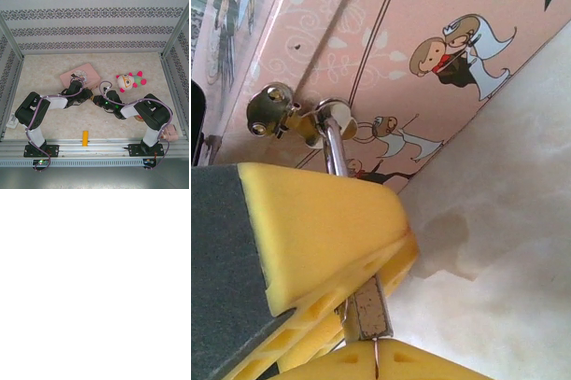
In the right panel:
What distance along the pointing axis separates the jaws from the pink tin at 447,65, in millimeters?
62mm
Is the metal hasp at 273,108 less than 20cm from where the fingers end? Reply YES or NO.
YES
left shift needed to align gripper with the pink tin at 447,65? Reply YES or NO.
NO
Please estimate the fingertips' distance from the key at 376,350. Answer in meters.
0.013m
